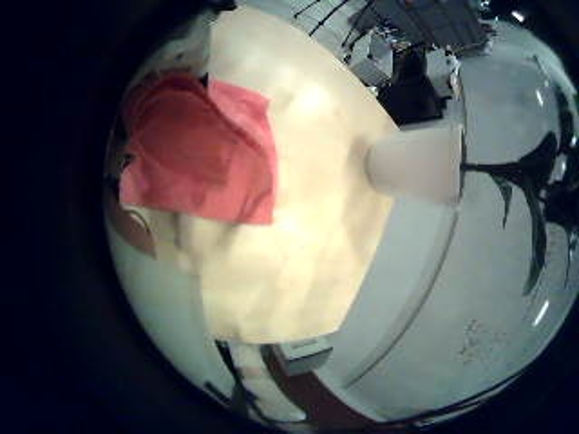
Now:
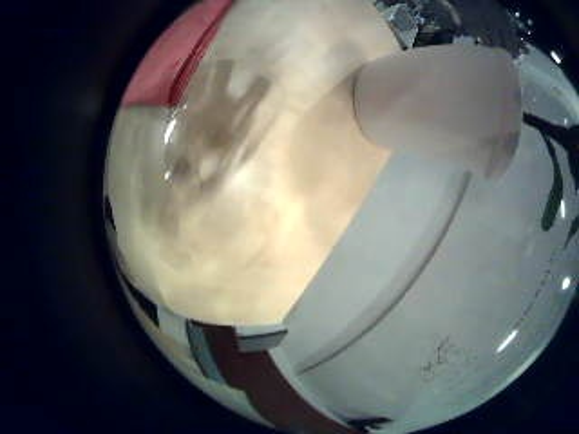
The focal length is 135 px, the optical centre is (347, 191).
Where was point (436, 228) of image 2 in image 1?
[445, 231]
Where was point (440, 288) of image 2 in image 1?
[459, 278]
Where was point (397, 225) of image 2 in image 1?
[412, 235]
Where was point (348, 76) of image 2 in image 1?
[362, 160]
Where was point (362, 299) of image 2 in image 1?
[396, 303]
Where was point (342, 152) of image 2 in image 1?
[367, 205]
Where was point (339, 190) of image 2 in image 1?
[369, 226]
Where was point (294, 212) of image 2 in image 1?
[347, 246]
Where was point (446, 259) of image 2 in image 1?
[458, 254]
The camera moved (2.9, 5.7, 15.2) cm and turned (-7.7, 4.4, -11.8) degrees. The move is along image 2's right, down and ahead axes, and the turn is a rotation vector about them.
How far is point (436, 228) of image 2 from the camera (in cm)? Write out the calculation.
In image 1: (445, 231)
Lens distortion: too large to triangulate
Estimated depth ≈ 54.1 cm
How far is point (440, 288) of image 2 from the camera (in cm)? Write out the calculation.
In image 1: (459, 278)
Lens distortion: too large to triangulate
Estimated depth ≈ 42.6 cm
